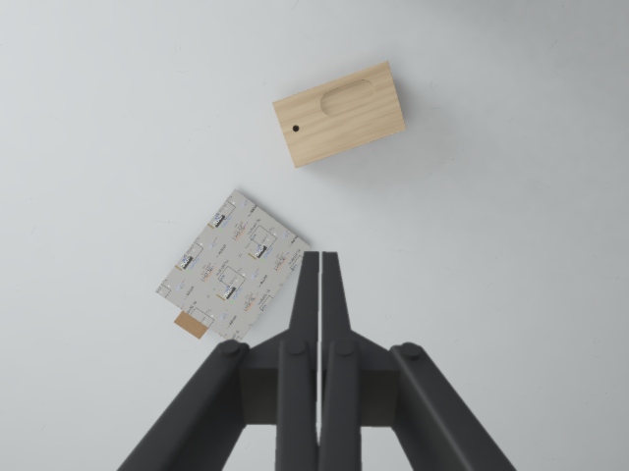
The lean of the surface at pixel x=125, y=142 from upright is 90 degrees.
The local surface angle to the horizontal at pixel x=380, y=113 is 0 degrees.
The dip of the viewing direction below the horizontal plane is 76 degrees.
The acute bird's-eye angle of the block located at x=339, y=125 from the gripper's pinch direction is 19 degrees.
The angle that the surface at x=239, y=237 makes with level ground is 13 degrees.
